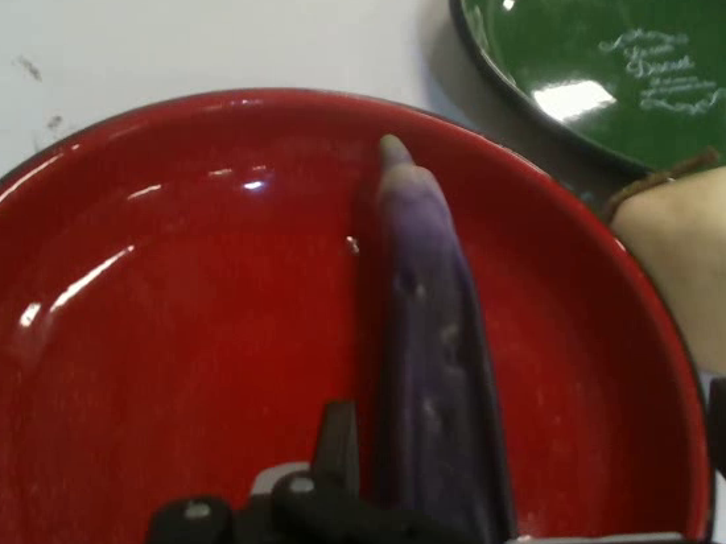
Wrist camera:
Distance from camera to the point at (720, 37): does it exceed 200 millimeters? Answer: yes
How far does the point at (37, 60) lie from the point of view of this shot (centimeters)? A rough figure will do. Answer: approximately 35 centimeters
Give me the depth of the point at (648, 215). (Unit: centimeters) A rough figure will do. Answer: approximately 29 centimeters
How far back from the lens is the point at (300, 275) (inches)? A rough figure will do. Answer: approximately 12 inches
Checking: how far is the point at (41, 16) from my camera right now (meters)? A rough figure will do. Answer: approximately 0.37 meters
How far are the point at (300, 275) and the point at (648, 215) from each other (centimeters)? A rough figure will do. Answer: approximately 13 centimeters
